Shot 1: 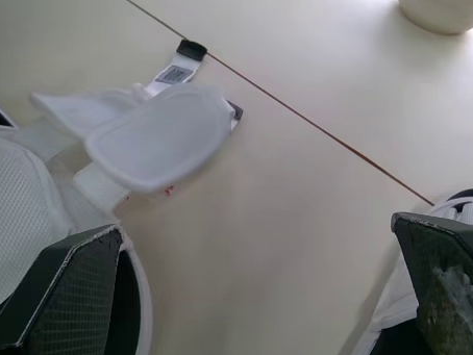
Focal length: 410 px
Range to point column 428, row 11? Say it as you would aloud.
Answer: Forty-four centimetres
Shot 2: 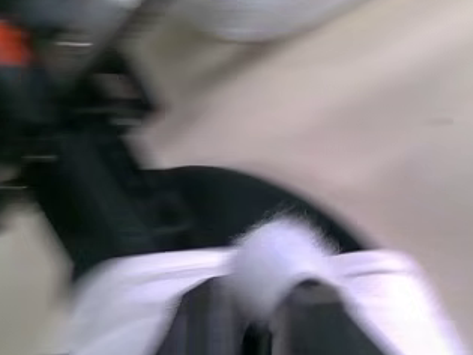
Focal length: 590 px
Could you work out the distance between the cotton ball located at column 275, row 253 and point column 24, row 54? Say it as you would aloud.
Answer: Eight centimetres
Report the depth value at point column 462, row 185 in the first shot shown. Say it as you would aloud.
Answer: Thirty centimetres
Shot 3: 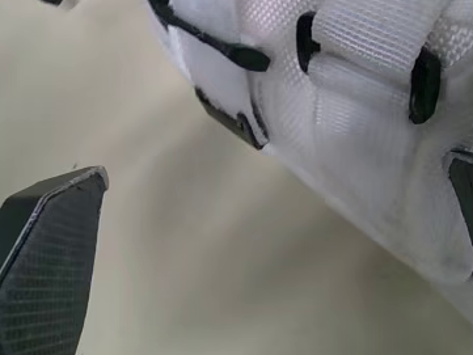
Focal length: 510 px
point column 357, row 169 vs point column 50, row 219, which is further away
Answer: Point column 357, row 169
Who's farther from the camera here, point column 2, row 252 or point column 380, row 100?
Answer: Point column 380, row 100
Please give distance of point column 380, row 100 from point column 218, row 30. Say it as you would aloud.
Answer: Four centimetres
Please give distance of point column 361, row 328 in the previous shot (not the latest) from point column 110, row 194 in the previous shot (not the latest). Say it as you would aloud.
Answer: Eight centimetres
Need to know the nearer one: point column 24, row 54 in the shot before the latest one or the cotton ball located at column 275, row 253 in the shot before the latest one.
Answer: The cotton ball located at column 275, row 253 in the shot before the latest one
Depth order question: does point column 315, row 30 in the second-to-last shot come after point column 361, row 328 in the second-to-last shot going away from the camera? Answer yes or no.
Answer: Yes
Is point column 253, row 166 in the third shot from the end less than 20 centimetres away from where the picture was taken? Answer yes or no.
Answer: No
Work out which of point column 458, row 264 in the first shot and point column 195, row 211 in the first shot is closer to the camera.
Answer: Point column 458, row 264 in the first shot
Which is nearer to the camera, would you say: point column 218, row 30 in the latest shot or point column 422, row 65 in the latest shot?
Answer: Point column 422, row 65 in the latest shot
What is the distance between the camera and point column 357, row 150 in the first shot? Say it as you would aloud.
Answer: Thirty centimetres
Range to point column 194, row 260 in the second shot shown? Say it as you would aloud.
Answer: Twelve centimetres
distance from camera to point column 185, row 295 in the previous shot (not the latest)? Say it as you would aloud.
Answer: Nine centimetres
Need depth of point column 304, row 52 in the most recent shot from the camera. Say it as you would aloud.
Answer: Eleven centimetres
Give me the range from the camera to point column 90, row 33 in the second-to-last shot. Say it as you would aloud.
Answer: Fifteen centimetres
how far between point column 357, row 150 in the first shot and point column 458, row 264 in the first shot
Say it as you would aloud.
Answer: Twenty-four centimetres
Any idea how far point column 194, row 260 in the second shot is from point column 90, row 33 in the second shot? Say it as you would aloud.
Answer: Seven centimetres
